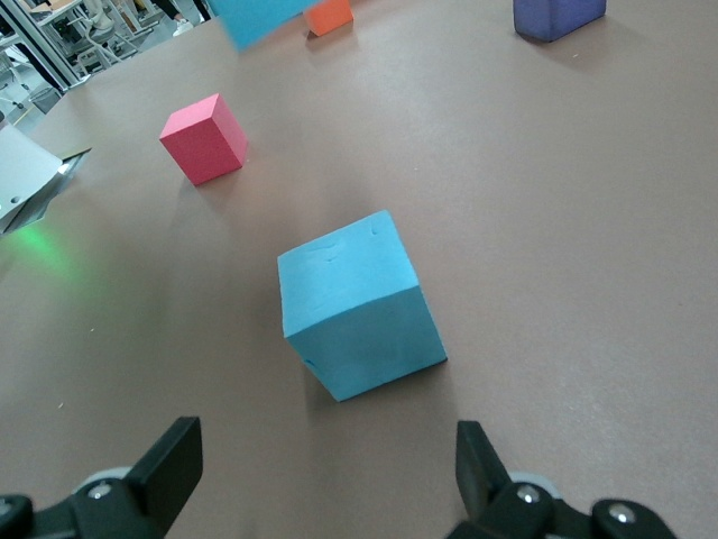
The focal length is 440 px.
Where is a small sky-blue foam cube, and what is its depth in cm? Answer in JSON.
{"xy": [357, 320], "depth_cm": 19.1}
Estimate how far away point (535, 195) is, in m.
0.282
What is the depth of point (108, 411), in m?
0.283
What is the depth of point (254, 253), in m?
0.347
